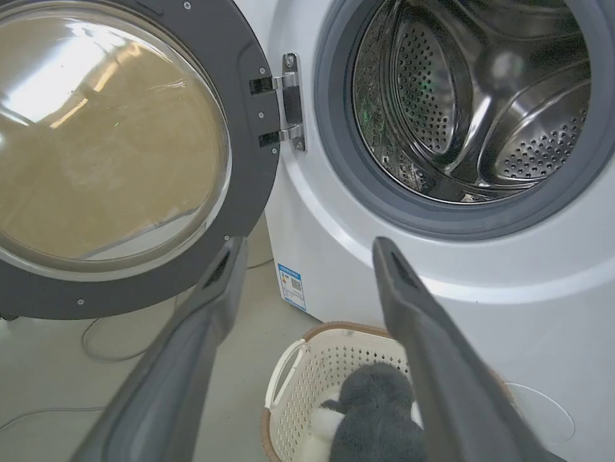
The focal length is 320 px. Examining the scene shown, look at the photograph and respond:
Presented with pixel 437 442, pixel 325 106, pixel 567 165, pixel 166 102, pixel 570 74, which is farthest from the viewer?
pixel 570 74

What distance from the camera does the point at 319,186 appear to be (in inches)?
21.07

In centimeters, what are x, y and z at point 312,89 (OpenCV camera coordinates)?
(0.8, -20.7, 45.7)

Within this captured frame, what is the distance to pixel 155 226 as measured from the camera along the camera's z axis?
422 millimetres

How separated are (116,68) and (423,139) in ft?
2.183

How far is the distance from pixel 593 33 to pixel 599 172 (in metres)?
0.122

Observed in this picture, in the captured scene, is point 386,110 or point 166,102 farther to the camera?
point 386,110

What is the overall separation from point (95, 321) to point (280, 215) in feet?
1.972

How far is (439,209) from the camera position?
0.432 meters

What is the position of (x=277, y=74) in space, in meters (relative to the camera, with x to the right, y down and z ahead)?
(-0.046, -0.236, 0.468)

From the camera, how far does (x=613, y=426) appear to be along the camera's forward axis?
0.364 m

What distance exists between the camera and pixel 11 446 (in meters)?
0.537

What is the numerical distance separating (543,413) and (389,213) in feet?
1.141

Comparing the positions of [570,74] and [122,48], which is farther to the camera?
[570,74]

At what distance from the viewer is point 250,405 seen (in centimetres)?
59.1

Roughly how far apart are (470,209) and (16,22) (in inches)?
20.74

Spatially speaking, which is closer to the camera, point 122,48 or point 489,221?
point 122,48

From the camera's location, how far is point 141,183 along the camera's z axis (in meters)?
0.388

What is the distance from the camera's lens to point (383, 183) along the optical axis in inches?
19.47

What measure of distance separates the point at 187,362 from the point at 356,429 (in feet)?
1.431

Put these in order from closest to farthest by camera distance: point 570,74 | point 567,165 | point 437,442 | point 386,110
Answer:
point 437,442
point 567,165
point 570,74
point 386,110

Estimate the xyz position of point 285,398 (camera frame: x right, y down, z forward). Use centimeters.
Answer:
(-3.3, 24.6, 46.1)

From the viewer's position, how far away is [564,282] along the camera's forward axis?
34.3 cm
